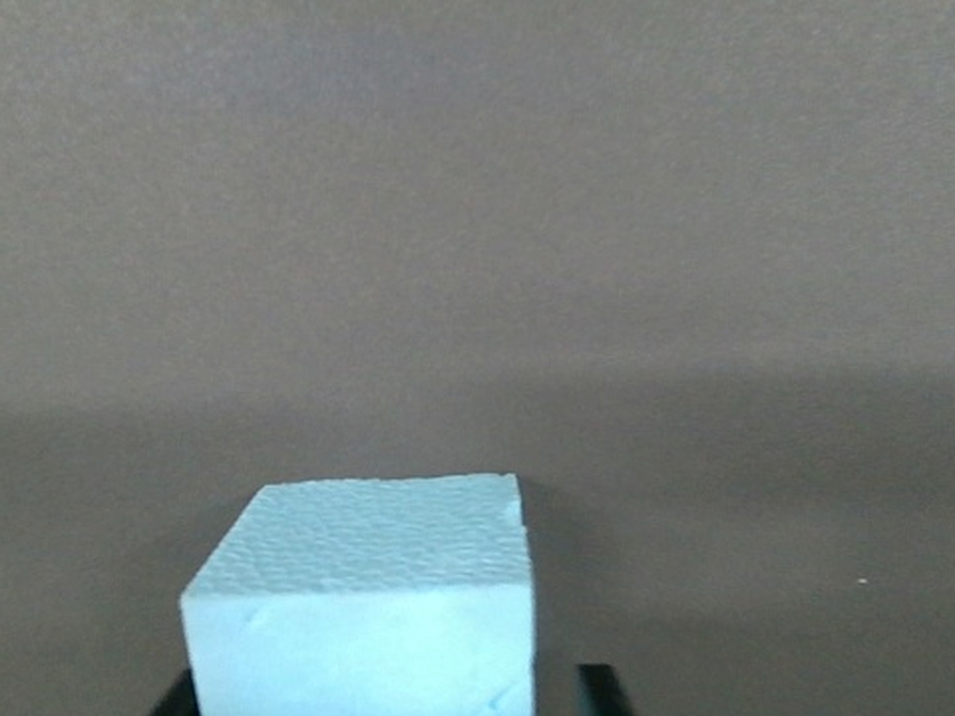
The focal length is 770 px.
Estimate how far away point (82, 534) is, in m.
0.178
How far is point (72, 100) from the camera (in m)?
0.155
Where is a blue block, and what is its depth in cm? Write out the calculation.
Position in the image: (357, 617)
Edges: (200, 696), (532, 686)
Size in pixels = √((532 − 200)² + (696 − 686)²) = 332 px
Real size ≈ 5.6 cm
Depth = focal length × real size / size in pixels = 770 × 5.6 / 332 = 13.0 cm
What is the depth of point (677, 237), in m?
0.164
